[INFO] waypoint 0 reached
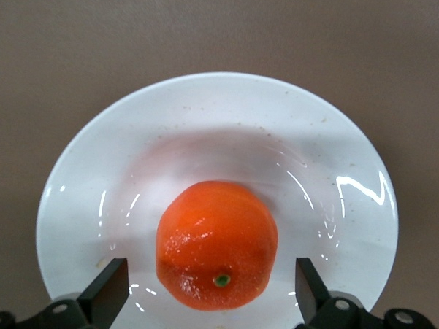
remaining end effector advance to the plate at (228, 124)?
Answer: 0.4 in
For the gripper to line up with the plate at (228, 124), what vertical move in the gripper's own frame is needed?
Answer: 3.2 in up
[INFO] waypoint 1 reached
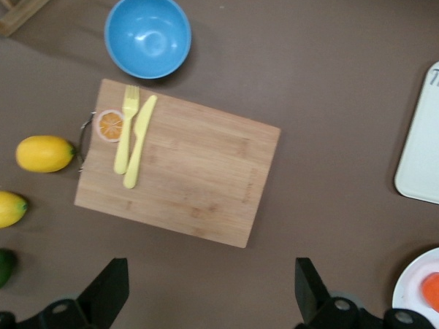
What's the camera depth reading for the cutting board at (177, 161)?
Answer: 20.2 in
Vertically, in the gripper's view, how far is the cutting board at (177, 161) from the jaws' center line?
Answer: 0.9 in up
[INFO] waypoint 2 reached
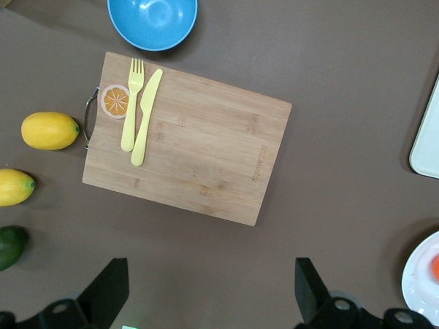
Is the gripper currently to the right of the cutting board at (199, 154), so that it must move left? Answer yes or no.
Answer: Yes
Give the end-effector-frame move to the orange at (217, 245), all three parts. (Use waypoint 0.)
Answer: 0.1 in to the right; 0.7 in up; 0.7 in back
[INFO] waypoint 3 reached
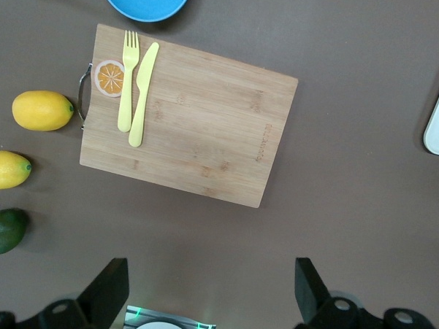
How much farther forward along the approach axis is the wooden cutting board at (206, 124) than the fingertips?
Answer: 12.6 in
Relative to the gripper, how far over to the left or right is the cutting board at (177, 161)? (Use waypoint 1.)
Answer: 3.4 in to the left
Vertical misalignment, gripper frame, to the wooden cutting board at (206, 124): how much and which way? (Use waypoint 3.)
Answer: 3.5 in up
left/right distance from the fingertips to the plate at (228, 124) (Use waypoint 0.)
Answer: 0.4 in to the right
